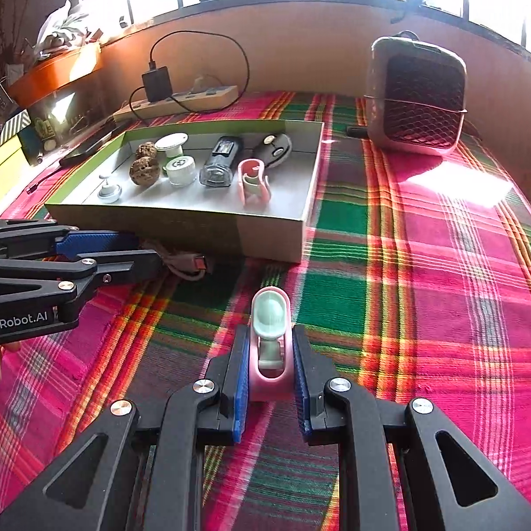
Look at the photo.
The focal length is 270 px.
As seen in the photo, which lies farther from the camera: the pink clip at (x=270, y=316) or the small heater at (x=417, y=80)?
small heater

How wide is the pink clip at (x=270, y=316), so I know how far to open the claw in m? Digits only.
0.017

I want to know how far the box at (x=194, y=217) is from the camera. Use m. Digits only.
0.155

